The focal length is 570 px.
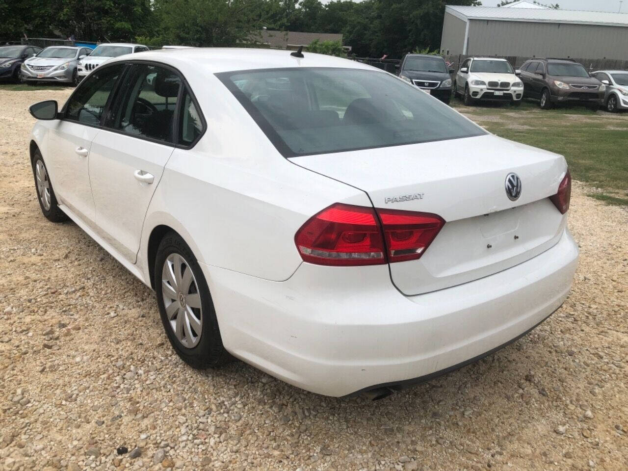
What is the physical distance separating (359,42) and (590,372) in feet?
231

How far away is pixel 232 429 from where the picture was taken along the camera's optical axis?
257 centimetres

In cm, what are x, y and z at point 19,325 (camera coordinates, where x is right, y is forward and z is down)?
(-178, 344, 54)

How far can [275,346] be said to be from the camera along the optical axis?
2252 mm

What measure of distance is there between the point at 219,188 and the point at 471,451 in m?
1.58

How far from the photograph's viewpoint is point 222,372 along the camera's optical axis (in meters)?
2.98

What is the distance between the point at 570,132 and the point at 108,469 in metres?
13.3

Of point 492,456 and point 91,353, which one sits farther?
point 91,353

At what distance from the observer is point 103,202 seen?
3637 mm

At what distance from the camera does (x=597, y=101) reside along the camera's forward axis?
19.1 m

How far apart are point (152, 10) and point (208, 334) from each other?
43.7 m

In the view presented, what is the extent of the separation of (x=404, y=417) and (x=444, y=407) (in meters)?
0.22

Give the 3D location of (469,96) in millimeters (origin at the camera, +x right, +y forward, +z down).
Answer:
(5489, 20109, -4899)

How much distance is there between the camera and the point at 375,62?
109 feet

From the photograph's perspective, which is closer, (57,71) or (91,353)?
(91,353)

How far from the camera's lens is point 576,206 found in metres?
6.43

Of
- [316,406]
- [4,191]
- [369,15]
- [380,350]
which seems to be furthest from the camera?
[369,15]

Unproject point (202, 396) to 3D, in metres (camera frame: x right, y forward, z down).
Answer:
(-0.55, 2.80, 0.79)

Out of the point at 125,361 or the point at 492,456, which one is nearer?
the point at 492,456

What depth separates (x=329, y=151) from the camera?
96.4 inches

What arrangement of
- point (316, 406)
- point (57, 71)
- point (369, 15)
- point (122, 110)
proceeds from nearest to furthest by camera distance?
point (316, 406)
point (122, 110)
point (57, 71)
point (369, 15)

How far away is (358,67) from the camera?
137 inches

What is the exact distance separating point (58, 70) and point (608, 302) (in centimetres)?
2140
